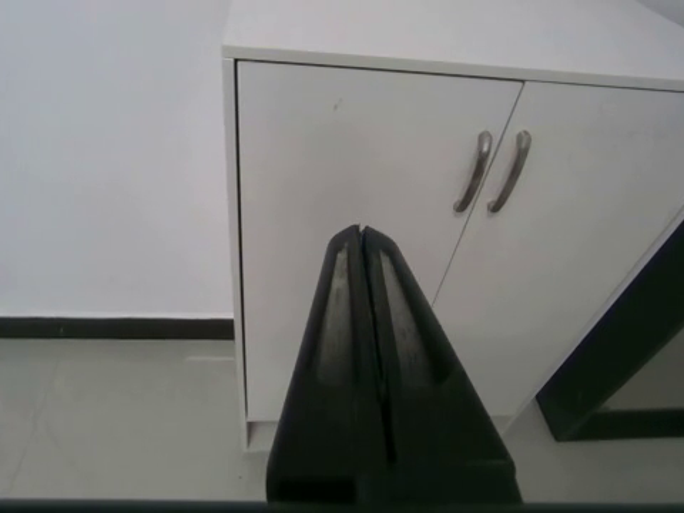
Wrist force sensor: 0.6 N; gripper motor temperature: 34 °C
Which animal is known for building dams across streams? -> The beaver is known for building dams across streams.
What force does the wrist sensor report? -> The wrist sensor reports a force of 0.6 N.
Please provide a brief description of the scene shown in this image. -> A closed black gripper is positioned in front of a white two-door cabinet standing on a pale floor beside a white wall.
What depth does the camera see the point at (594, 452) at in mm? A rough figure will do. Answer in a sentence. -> Measured from the camera, the point at (594, 452) is 941 millimetres away.
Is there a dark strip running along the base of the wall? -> Yes, there is.
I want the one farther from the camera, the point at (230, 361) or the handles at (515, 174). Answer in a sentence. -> Given the point at (230, 361) and the handles at (515, 174), the farther one from the lens is the point at (230, 361).
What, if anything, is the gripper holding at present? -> The gripper is not holding anything.
